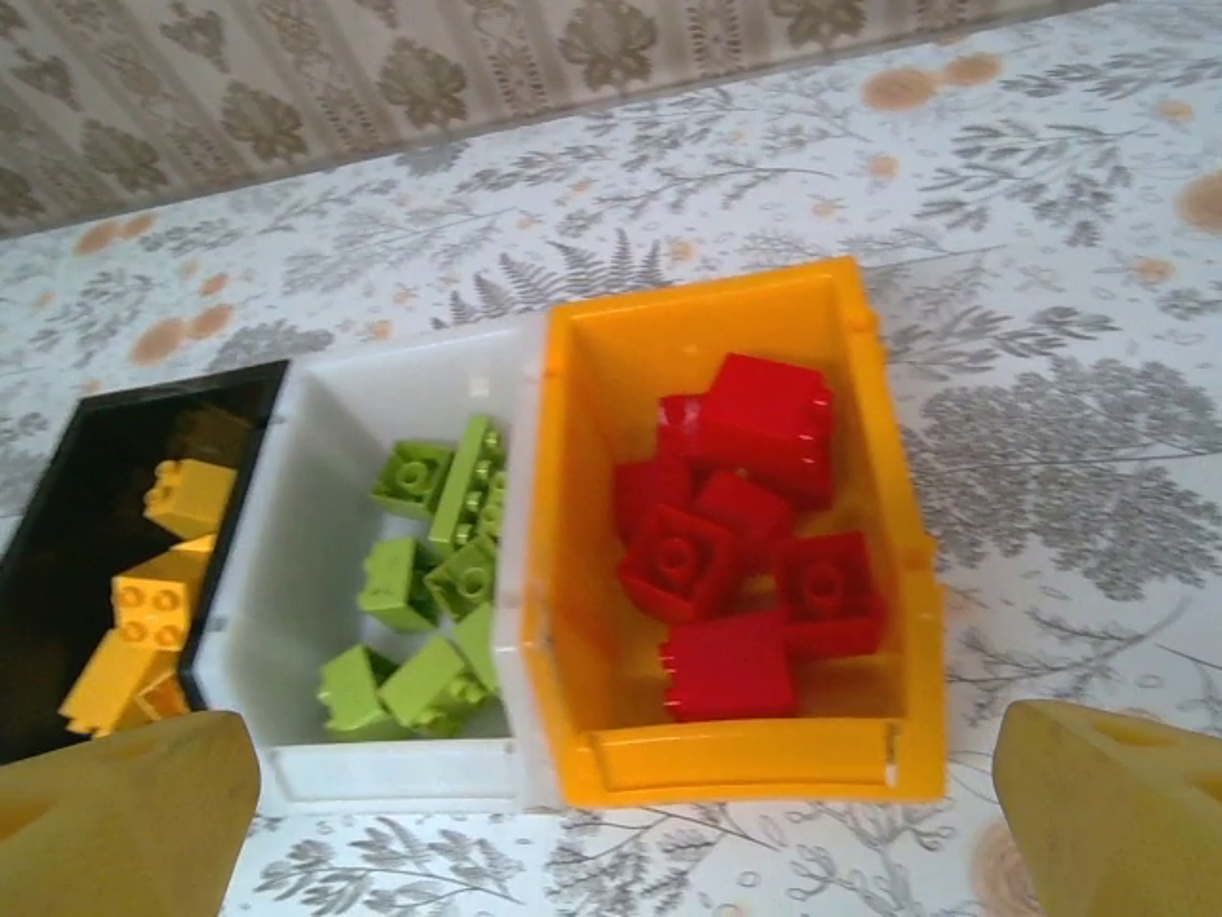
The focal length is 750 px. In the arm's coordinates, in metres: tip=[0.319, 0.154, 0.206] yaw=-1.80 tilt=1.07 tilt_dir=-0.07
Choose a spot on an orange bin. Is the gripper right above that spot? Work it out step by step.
Orange bin: pixel (867, 734)
Spot straight below the gripper: (785, 881)
Gap right in the image ≈ 0.033 m
Gap up in the image ≈ 0.033 m
Image right, in the arm's axes = (cos(yaw), sin(yaw)) = (cos(-1.80), sin(-1.80)) = (-0.227, -0.974)
Image up, in the arm's axes = (-sin(yaw), cos(yaw)) = (0.974, -0.227)
Move = gap right × image right + gap up × image up = 0.033 × (-0.227, -0.974) + 0.033 × (0.974, -0.227) = (0.025, -0.040) m
Goal = tip + move = (0.319, 0.154) + (0.025, -0.040) = (0.344, 0.114) m
Distance to move = √(0.025² + (-0.040)²) = 0.047 m
Lined up (within 0.02 m)? 0.047 ≥ 0.02, so no
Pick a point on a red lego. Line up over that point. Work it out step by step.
Red lego: pixel (728, 667)
Spot straight below the gripper: (785, 881)
Gap right in the image ≈ -0.007 m
Gap up in the image ≈ 0.060 m
Image right, in the arm's axes = (cos(yaw), sin(yaw)) = (cos(-1.80), sin(-1.80)) = (-0.227, -0.974)
Image up, in the arm's axes = (-sin(yaw), cos(yaw)) = (0.974, -0.227)
Move = gap right × image right + gap up × image up = -0.007 × (-0.227, -0.974) + 0.060 × (0.974, -0.227) = (0.060, -0.007) m
Goal = tip + move = (0.319, 0.154) + (0.060, -0.007) = (0.379, 0.147) m
Distance to move = √(0.060² + (-0.007)²) = 0.060 m
Lined up already (within 0.02 m)? 0.060 ≥ 0.02, so no
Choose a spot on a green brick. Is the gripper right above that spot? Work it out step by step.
Green brick: pixel (409, 486)
Spot straight below the gripper: (785, 881)
Gap right in the image ≈ -0.144 m
Gap up in the image ≈ 0.160 m
Image right, in the arm's axes = (cos(yaw), sin(yaw)) = (cos(-1.80), sin(-1.80)) = (-0.227, -0.974)
Image up, in the arm's axes = (-sin(yaw), cos(yaw)) = (0.974, -0.227)
Move = gap right × image right + gap up × image up = -0.144 × (-0.227, -0.974) + 0.160 × (0.974, -0.227) = (0.189, 0.104) m
Goal = tip + move = (0.319, 0.154) + (0.189, 0.104) = (0.508, 0.258) m
Distance to move = √(0.189² + 0.104²) = 0.216 m
Lined up (within 0.02 m)? 0.216 ≥ 0.02, so no
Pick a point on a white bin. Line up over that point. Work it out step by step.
White bin: pixel (281, 616)
Spot straight below the gripper: (785, 881)
Gap right in the image ≈ -0.172 m
Gap up in the image ≈ 0.089 m
Image right, in the arm's axes = (cos(yaw), sin(yaw)) = (cos(-1.80), sin(-1.80)) = (-0.227, -0.974)
Image up, in the arm's axes = (-sin(yaw), cos(yaw)) = (0.974, -0.227)
Move = gap right × image right + gap up × image up = -0.172 × (-0.227, -0.974) + 0.089 × (0.974, -0.227) = (0.126, 0.147) m
Goal = tip + move = (0.319, 0.154) + (0.126, 0.147) = (0.445, 0.301) m
Distance to move = √(0.126² + 0.147²) = 0.194 m
Lined up already (within 0.02 m)? 0.194 ≥ 0.02, so no
